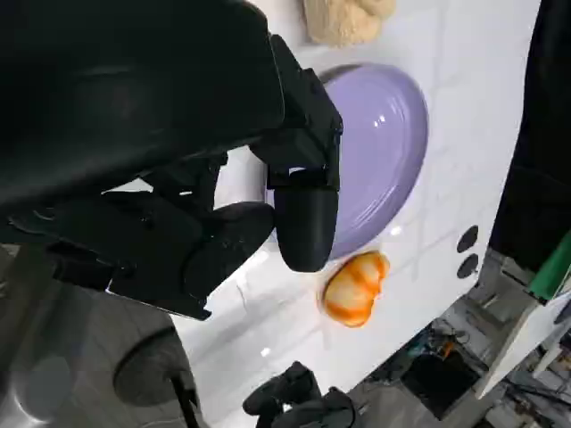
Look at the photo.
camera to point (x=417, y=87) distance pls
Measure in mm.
It's roughly 317 millimeters from the lens.
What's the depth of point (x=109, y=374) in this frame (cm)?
Point (x=109, y=374) sits about 123.7 centimeters away.
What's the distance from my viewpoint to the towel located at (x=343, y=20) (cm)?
Approximately 22.5 centimeters.
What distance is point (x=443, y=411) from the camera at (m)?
Around 2.133 meters.
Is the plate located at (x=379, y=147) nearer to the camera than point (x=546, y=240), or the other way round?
Looks like the plate located at (x=379, y=147).
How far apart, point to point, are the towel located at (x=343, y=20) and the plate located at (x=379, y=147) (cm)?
Roughly 15.6 centimeters.
